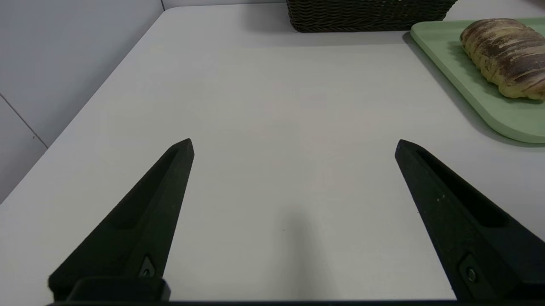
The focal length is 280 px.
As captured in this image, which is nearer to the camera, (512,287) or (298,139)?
(512,287)

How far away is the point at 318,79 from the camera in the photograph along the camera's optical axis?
33.4cm

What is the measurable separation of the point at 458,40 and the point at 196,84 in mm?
373

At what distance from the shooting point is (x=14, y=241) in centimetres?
19.4

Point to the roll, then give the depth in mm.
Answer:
(506, 38), 303 mm

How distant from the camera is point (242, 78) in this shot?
341 millimetres

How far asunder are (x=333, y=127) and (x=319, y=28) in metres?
0.234

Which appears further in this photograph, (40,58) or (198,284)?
(40,58)

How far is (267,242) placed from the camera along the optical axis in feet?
0.612

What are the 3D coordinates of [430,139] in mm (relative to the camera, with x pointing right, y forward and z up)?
(146, 252, 14)

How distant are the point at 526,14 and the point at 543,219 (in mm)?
448

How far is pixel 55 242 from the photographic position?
19.3cm

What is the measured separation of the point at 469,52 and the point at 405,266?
0.312m

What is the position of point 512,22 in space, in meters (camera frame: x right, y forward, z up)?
(0.289, 0.328, 0.159)

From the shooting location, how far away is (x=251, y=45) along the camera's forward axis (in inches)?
16.08

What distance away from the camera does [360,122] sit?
0.892 feet

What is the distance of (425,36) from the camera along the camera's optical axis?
39.9 cm

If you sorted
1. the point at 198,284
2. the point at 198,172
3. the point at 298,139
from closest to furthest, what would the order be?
the point at 198,284 → the point at 198,172 → the point at 298,139
